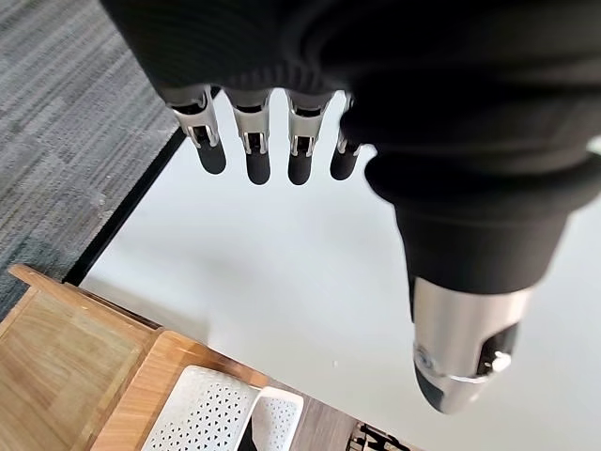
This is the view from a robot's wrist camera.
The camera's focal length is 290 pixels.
What is the true 3D distance from the spot at (x=455, y=322) to the spot at (x=118, y=272) in inches? A rough figure will do. Answer in a sentence.
The distance of the spot at (x=455, y=322) from the spot at (x=118, y=272) is about 26 in.
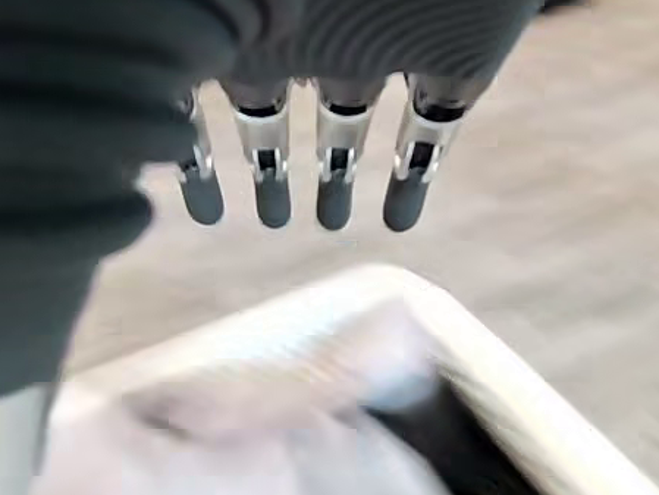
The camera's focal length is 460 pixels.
What is the true 3D distance from the spot at (x=532, y=8) to the spot at (x=128, y=207) in inches? A rough figure will do. Answer in a sentence.
The distance of the spot at (x=532, y=8) from the spot at (x=128, y=207) is about 3 in.
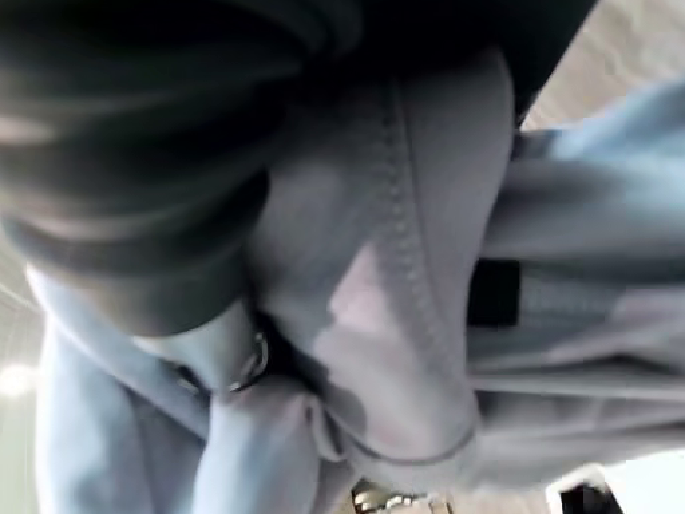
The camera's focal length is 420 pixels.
What is the true 3D distance from the spot at (x=270, y=244) to the spot at (x=539, y=335) in inches? A rough figure will do. Answer in a sentence.
The distance of the spot at (x=270, y=244) from the spot at (x=539, y=335) is about 2 in.
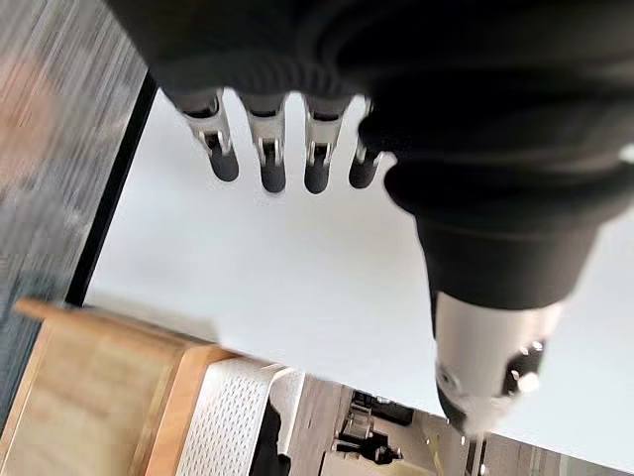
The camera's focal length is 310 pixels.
What is the true 3D distance from the spot at (x=581, y=283) to the spot at (x=526, y=389) in inches? A rough figure will do. Answer in a sentence.
The distance of the spot at (x=581, y=283) from the spot at (x=526, y=389) is about 18 in.
